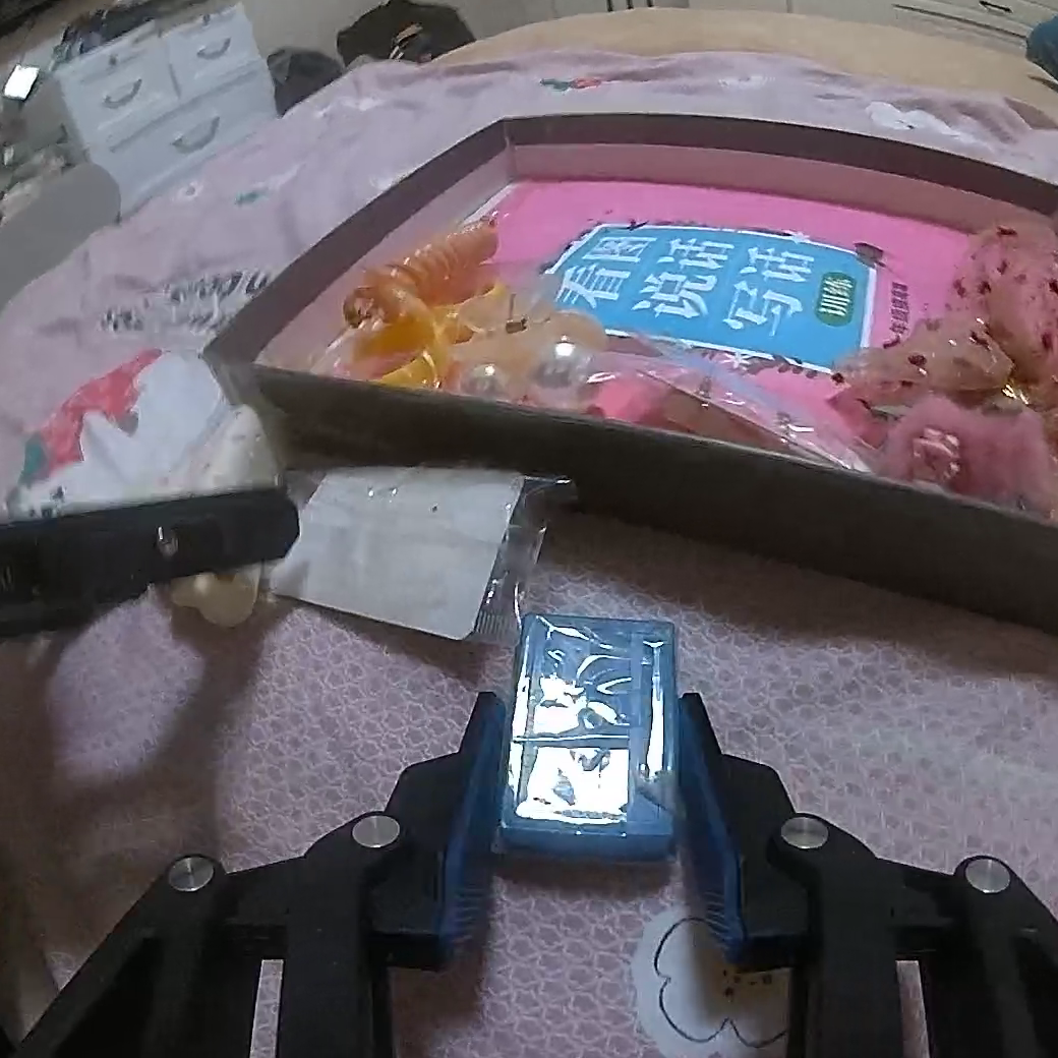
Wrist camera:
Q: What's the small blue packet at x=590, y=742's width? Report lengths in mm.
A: 27 mm
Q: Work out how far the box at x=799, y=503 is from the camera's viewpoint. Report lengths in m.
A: 0.121 m
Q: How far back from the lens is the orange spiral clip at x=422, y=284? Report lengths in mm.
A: 191 mm
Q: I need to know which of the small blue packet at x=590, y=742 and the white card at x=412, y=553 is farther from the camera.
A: The white card
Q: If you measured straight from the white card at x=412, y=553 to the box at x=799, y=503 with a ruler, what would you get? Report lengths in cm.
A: 8.6 cm
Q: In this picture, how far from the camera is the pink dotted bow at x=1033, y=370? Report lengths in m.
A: 0.139 m
